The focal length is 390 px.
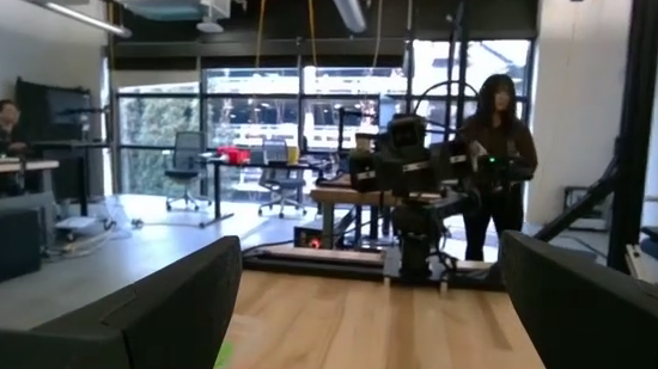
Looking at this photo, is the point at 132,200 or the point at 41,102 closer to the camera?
the point at 41,102

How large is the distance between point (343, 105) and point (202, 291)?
4956 millimetres

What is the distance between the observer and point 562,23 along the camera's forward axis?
4.54 meters

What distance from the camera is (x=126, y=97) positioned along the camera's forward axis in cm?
533.4

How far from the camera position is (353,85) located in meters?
4.90

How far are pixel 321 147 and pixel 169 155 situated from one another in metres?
2.08

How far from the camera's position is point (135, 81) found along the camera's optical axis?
17.451ft

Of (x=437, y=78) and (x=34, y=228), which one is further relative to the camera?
(x=437, y=78)

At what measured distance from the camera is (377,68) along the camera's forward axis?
4.90 metres

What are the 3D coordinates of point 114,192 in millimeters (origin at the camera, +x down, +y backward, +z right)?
(114, -5269, -2919)

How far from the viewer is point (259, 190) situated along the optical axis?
497.7cm

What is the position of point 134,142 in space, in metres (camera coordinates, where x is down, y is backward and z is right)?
(-0.575, -5.317, -2.666)

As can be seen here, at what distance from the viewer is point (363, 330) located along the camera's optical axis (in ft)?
1.88

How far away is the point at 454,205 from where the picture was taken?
82.9 centimetres

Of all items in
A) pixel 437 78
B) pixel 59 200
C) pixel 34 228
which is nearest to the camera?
pixel 34 228

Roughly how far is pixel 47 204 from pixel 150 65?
2.55m

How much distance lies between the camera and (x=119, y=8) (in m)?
5.29

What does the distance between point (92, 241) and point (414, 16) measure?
4.52 meters

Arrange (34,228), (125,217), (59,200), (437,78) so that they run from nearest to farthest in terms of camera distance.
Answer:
(34,228), (59,200), (125,217), (437,78)

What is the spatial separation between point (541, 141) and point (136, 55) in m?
5.37

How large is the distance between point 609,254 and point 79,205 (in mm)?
4754

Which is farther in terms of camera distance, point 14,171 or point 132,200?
point 132,200

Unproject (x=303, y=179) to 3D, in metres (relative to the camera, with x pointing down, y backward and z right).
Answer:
(-0.060, -4.858, -0.320)
